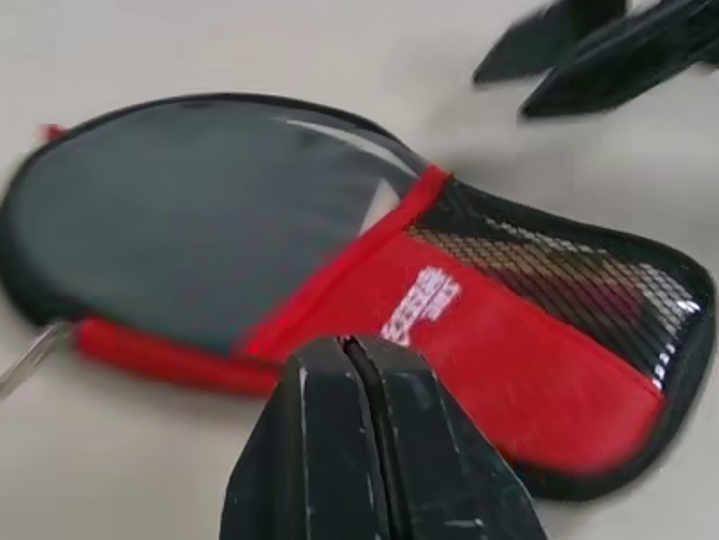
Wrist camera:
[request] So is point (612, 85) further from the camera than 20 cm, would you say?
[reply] Yes
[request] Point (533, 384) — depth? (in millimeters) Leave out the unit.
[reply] 214
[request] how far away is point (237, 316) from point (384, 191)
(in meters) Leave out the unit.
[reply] 0.095
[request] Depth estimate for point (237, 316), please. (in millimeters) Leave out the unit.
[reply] 237
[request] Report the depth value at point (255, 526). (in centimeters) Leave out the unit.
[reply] 6.3
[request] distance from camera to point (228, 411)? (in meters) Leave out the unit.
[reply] 0.216
